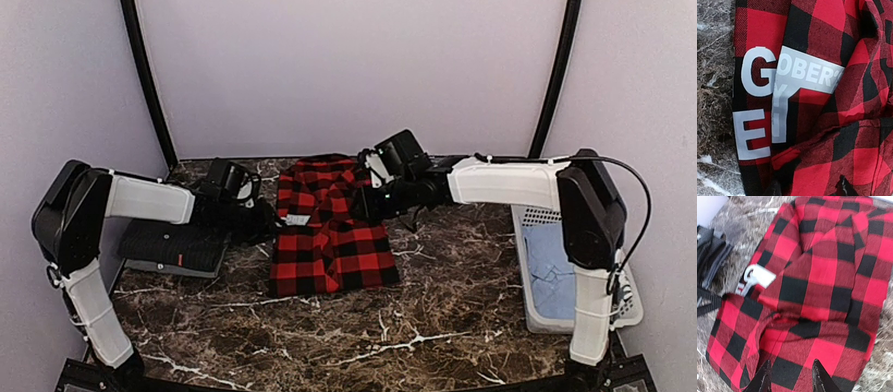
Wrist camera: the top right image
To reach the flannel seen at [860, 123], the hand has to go right.
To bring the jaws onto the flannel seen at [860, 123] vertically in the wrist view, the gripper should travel 2 millimetres up.
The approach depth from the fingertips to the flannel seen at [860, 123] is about 64 millimetres.
